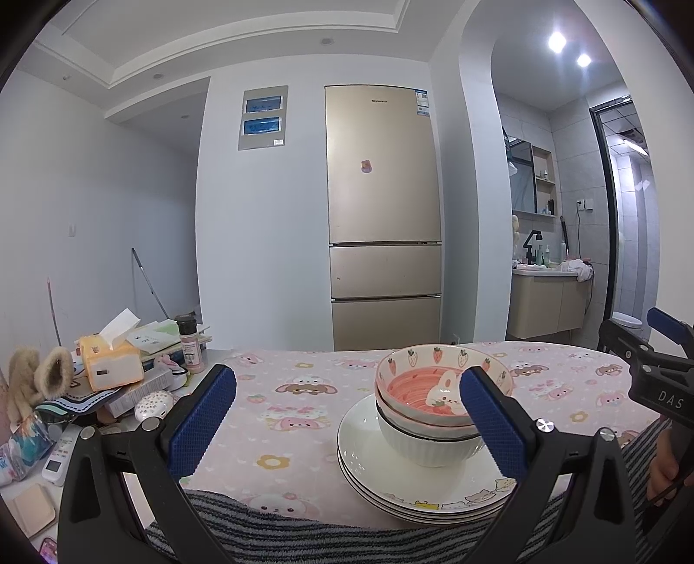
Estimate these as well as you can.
### Which is farther out, the surface at (274, 85) or the surface at (365, 191)? Answer in a sentence.
The surface at (274, 85) is farther.

### How far away from the viewer does the surface at (396, 292) sit? Give it in cm. Tell me briefly.
Maybe 118 cm.

### distance camera the surface at (522, 216)
Give it in cm. Tell me briefly.
Maybe 163 cm.

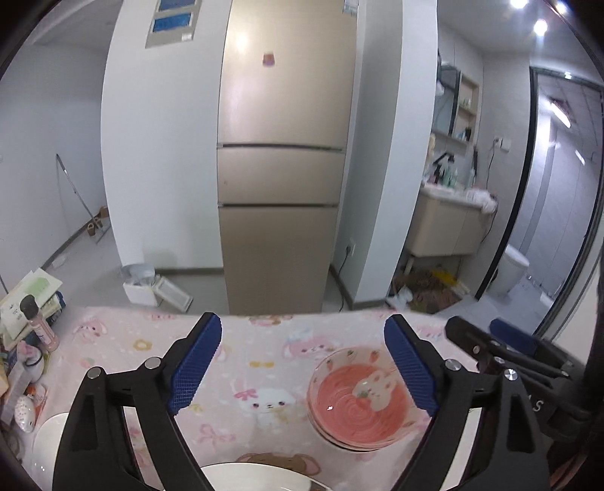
### Which is farther out, the surface at (330, 269) or the surface at (367, 128)? Answer in a sentence.
The surface at (330, 269) is farther.

### How far away from the viewer does the surface at (317, 289) sit? Give it in cm. Tell me briefly.
Maybe 120 cm.

### distance camera the surface at (173, 294)
Give it in cm. Tell me briefly.
Maybe 127 cm.

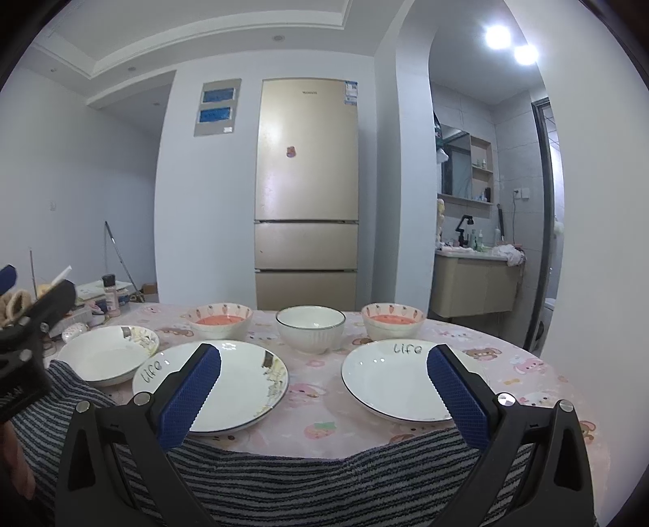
### Which is farther out, the surface at (209, 363) or the surface at (428, 228)? Answer in a sentence.
The surface at (428, 228) is farther.

### How far away from the viewer does the surface at (275, 464) sit? Give it in cm. Tell me briefly.
Maybe 15 cm.

### distance camera the surface at (362, 231)
Give it in cm. Tell me briefly.
Maybe 174 cm.

